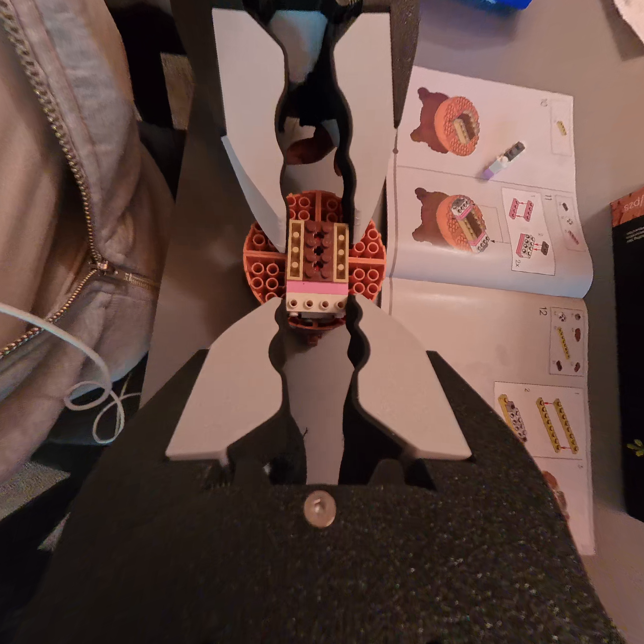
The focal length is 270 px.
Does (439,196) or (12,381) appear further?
(439,196)

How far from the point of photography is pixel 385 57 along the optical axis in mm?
117

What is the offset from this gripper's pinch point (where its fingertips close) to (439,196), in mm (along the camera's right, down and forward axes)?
(99, -94, 80)

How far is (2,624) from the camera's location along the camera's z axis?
16.7 centimetres

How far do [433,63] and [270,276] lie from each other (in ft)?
0.856

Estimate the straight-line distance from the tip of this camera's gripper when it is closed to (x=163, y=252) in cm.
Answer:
15.8

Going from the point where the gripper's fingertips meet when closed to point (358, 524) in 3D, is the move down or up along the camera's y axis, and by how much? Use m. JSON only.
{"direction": "down", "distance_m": 0.046}

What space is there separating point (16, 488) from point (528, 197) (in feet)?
4.132

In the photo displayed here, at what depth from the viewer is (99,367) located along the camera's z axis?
190 mm

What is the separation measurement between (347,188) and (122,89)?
12.3 cm

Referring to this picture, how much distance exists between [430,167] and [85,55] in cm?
22.4

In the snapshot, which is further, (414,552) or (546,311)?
(546,311)

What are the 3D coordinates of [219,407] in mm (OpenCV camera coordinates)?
(-28, 23, 72)

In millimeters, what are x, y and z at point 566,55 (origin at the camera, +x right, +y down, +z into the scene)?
(236, -257, 261)

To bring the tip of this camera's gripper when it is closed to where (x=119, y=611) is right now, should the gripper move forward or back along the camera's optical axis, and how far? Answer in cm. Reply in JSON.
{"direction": "back", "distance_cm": 10.5}

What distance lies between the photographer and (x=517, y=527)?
50mm

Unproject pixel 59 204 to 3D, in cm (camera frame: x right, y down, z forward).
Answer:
(-13.3, -6.0, 13.7)

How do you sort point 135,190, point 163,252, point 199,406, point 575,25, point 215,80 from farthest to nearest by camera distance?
point 575,25, point 163,252, point 135,190, point 215,80, point 199,406

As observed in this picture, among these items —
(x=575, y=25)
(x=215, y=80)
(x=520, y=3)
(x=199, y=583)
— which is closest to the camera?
(x=199, y=583)

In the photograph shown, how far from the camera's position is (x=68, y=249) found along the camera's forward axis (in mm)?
151

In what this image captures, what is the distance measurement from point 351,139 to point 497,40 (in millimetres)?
268

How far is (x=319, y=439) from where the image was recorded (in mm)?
191

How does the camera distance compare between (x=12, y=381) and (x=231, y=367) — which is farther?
(x=12, y=381)

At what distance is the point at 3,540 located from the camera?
0.247 meters

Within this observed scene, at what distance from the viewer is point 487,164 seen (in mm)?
235

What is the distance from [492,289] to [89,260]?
28.3 centimetres

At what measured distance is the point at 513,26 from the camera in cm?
25.8
